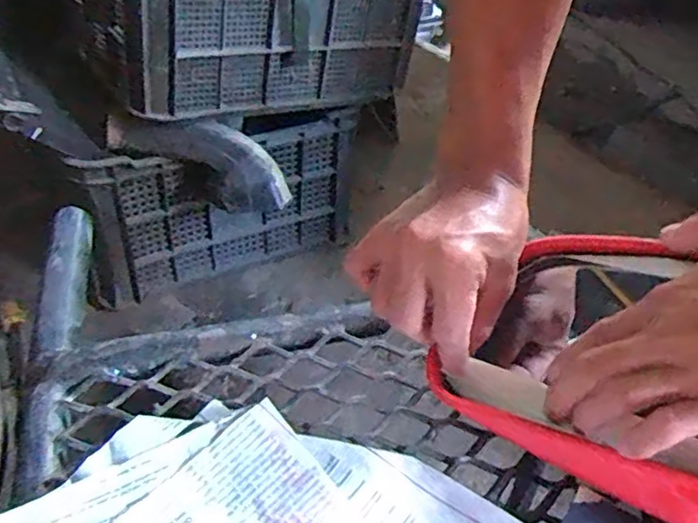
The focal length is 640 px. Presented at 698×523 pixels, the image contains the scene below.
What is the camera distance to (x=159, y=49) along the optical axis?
0.894 metres

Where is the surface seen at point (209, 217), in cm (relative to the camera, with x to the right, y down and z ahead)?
(-25.3, -8.0, 115.7)

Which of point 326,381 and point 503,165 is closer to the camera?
point 503,165

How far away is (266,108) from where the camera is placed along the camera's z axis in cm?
105.4

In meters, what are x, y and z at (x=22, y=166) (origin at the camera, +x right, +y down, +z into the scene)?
(-0.692, -0.201, 1.350)

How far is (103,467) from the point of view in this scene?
34.4 cm

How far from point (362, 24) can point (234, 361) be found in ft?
2.668

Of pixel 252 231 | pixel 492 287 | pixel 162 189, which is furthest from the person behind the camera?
pixel 252 231

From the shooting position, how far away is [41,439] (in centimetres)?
37.1

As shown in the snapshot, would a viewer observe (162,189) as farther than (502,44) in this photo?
Yes

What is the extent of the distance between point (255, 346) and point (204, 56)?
654mm

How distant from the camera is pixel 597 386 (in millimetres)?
294

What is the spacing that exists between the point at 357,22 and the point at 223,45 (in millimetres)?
243

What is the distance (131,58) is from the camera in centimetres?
91.1

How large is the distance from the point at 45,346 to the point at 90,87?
0.857 meters

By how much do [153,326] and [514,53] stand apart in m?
1.022

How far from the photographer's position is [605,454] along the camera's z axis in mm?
313

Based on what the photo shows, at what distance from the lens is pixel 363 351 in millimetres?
427

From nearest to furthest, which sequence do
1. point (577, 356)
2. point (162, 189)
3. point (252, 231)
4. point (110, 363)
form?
1. point (577, 356)
2. point (110, 363)
3. point (162, 189)
4. point (252, 231)

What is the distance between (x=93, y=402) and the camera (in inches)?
15.30

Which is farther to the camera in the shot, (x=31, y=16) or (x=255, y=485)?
(x=31, y=16)

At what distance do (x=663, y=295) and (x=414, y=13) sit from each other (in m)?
0.957

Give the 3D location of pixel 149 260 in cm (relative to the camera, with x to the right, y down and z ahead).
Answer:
(-35.7, -0.2, 114.0)
